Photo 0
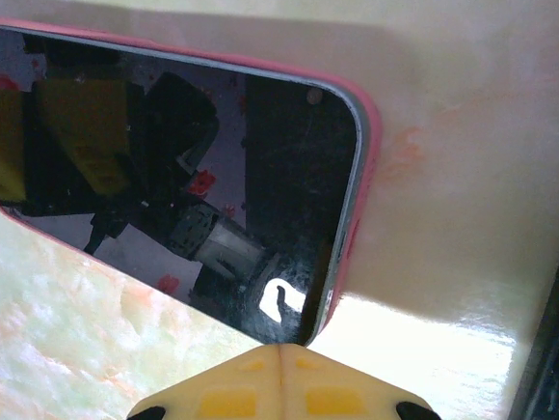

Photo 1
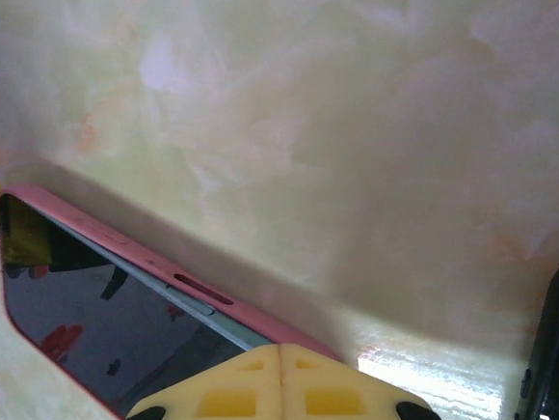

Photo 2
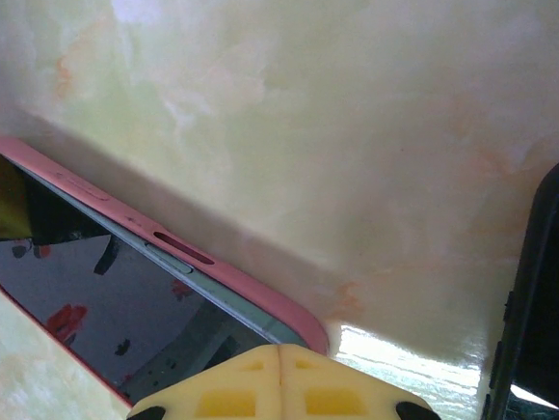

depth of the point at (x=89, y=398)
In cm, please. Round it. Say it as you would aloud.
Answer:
seventeen centimetres
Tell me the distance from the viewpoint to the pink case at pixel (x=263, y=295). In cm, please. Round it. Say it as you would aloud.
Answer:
eleven centimetres
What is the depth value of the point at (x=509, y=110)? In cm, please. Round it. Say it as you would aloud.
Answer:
eight centimetres
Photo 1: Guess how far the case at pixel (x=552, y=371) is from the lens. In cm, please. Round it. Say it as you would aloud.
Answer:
eight centimetres
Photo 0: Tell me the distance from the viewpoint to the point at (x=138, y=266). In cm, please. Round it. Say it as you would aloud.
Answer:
thirteen centimetres
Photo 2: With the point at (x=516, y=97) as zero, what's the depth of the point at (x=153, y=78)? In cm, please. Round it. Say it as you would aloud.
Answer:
four centimetres
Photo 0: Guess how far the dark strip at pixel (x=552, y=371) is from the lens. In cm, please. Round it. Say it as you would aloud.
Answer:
eight centimetres
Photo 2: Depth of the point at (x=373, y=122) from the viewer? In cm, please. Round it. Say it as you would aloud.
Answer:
nine centimetres
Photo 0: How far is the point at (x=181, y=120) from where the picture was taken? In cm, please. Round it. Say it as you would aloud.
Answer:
eleven centimetres
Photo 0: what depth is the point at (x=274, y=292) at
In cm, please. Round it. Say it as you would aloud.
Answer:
eleven centimetres
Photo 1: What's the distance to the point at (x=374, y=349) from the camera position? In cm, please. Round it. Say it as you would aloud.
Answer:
eleven centimetres
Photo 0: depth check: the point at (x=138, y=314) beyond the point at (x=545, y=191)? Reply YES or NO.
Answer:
YES
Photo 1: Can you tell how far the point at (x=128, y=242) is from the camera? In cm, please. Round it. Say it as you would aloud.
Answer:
thirteen centimetres
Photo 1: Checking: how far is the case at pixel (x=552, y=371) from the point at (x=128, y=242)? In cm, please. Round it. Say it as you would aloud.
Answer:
twelve centimetres
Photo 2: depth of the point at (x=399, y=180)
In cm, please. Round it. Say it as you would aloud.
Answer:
nine centimetres
